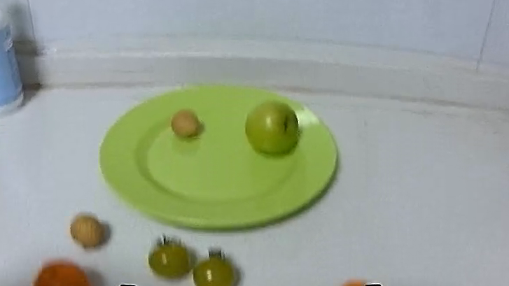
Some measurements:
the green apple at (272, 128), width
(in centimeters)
5.1 cm
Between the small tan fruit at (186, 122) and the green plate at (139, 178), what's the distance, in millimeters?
83 mm
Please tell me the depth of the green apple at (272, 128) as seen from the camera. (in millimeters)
389 mm
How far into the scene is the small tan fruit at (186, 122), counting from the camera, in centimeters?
42.2 cm
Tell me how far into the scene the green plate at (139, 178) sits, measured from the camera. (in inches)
14.6 in
